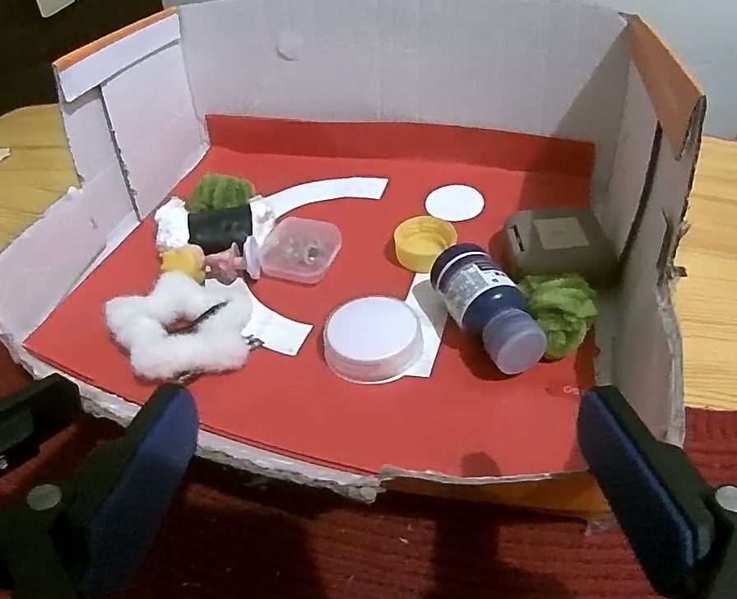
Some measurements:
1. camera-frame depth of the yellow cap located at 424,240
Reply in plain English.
The depth is 0.252 m.
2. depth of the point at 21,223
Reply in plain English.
The depth is 0.315 m.
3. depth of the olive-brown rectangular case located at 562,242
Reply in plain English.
The depth is 0.216 m.
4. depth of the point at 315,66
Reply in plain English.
The depth is 0.283 m.
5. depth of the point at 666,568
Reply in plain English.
The depth is 0.064 m.
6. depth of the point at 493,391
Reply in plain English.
The depth is 0.184 m.
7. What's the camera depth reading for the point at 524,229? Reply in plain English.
I'd estimate 0.227 m.
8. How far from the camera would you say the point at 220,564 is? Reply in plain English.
0.149 m from the camera.
